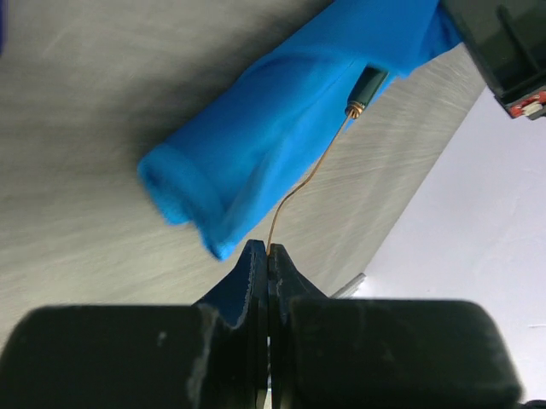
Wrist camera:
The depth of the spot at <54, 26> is 8.6 cm.
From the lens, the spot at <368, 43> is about 14.5 cm away.
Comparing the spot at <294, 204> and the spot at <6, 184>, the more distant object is the spot at <294, 204>.
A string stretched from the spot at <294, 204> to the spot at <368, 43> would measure 14.1 cm.
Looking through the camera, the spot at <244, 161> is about 13.0 cm away.
